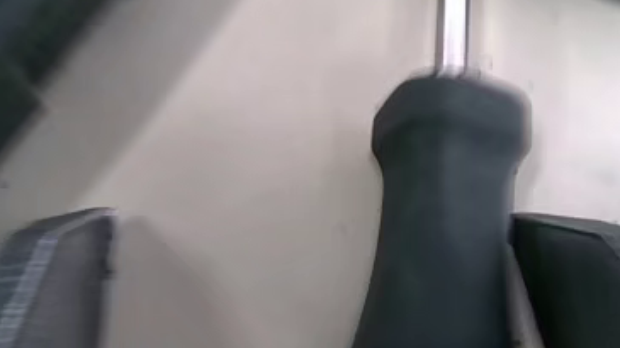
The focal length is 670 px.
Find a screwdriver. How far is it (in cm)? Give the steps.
Position in the image: (450, 129)
Edges: (373, 133), (527, 137)
Size in pixels = √((527 − 373)² + (137 − 133)²) = 154 px
Actual size ≈ 2.3 cm
Distance from the camera = focal length × actual size ÷ size in pixels = 670 × 2.3 ÷ 154 = 10.0 cm
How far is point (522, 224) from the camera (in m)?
0.094
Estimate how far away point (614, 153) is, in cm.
11.4
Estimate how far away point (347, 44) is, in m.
0.122
